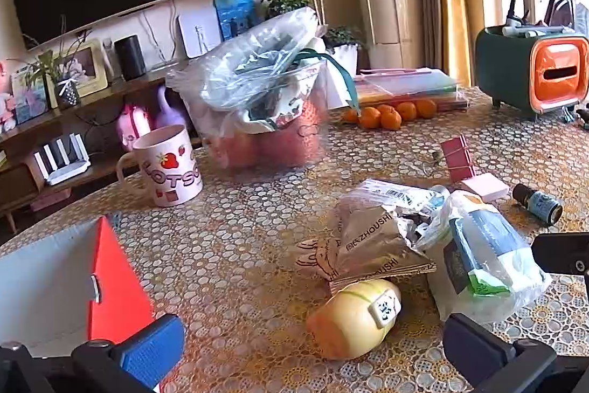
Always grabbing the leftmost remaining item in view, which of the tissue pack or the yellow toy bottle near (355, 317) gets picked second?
the tissue pack
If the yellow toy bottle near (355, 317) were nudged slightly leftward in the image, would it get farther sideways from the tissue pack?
yes
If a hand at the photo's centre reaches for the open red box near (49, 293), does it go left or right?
left
